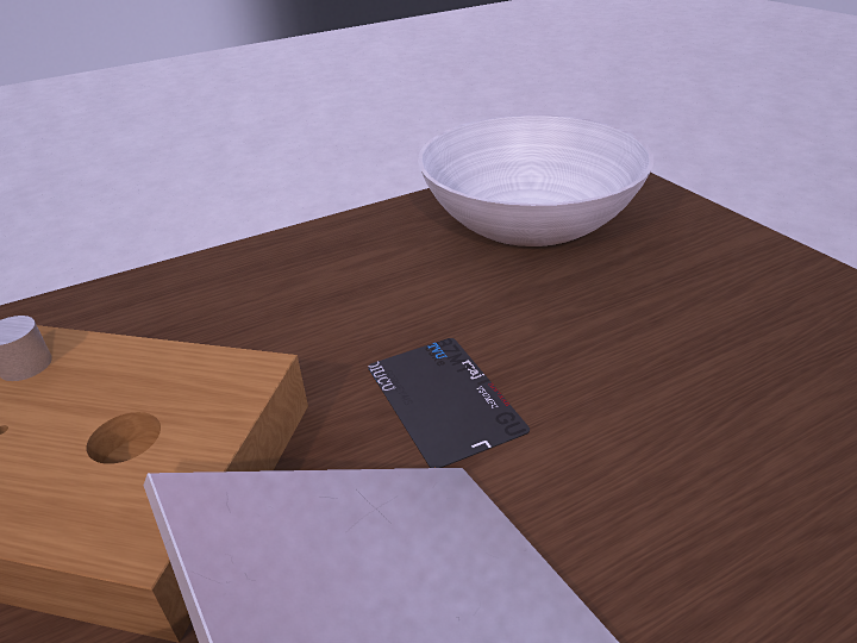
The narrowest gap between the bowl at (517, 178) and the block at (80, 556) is 6.2 in.
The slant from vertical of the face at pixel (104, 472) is 90 degrees.
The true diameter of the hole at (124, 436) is 1.2 in.
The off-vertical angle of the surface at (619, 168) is 31 degrees.
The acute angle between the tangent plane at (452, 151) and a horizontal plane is 63 degrees.
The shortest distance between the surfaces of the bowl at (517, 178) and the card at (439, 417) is 3.4 in.
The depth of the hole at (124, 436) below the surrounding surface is 0.6 in.
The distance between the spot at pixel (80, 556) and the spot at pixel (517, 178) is 16.0 in.
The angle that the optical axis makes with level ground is 36 degrees.
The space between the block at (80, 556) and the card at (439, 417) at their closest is 1.5 in.
